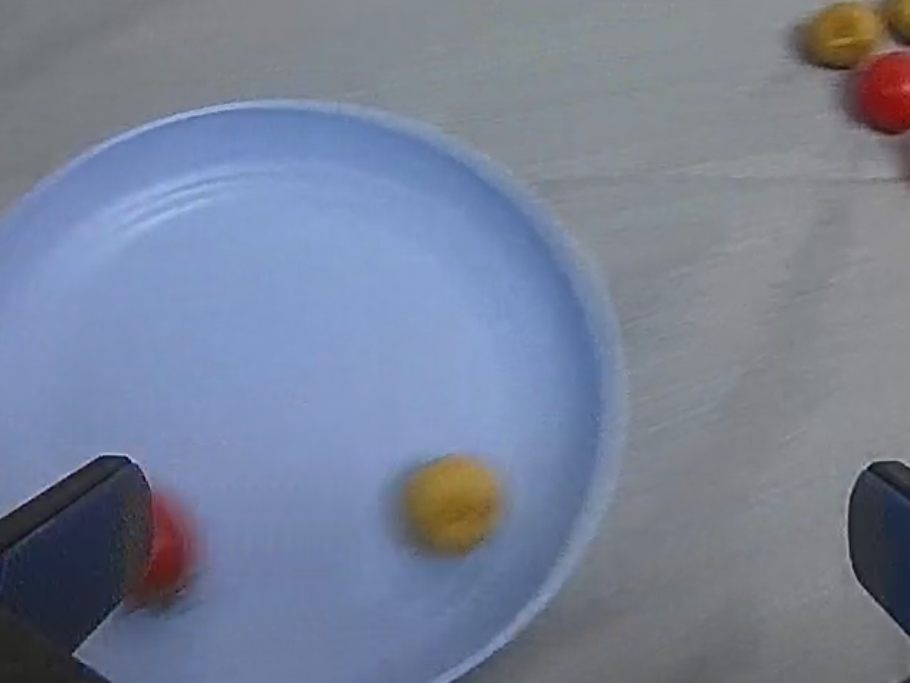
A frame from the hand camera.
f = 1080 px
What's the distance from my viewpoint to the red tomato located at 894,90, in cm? 38.0 cm
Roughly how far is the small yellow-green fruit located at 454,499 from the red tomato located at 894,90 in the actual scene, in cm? 22.6 cm
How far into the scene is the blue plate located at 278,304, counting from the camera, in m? 0.317 m
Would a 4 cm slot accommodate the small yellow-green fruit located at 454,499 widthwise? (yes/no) yes
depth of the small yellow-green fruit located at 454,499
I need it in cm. 27.0 cm
